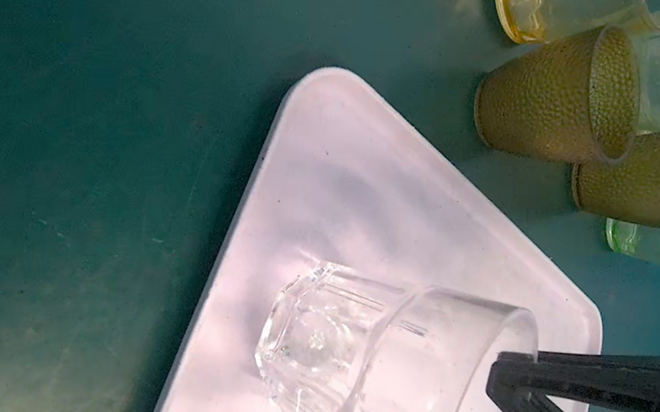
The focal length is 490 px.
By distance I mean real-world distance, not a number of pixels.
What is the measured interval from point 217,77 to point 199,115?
0.017 m

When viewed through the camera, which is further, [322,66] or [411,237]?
[411,237]

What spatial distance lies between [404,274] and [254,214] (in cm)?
10.5

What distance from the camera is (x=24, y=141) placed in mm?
166

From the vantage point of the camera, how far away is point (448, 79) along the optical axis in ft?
1.002

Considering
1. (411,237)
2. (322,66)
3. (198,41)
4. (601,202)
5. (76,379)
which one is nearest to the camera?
(76,379)

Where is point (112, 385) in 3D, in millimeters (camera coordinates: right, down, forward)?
(-81, 63, 186)

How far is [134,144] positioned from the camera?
0.617 ft

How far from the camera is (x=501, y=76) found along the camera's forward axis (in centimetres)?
30.5

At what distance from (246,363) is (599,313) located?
386mm

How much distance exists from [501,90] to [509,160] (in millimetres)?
65

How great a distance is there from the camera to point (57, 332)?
174 mm

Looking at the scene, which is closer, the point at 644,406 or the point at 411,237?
the point at 644,406

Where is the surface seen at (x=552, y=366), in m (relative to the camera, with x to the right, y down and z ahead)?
(0.082, 0.055, 0.177)

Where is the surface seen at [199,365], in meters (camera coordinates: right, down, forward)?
(-0.053, 0.062, 0.204)

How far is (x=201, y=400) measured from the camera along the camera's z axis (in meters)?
0.205

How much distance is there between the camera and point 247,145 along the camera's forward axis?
21.8cm

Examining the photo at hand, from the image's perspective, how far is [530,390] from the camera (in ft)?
0.595

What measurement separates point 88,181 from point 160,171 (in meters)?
0.026

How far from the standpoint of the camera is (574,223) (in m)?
0.423

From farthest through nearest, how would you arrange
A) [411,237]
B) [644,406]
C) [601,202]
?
[601,202], [411,237], [644,406]

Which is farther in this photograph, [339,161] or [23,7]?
[339,161]

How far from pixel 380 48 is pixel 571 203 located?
246mm
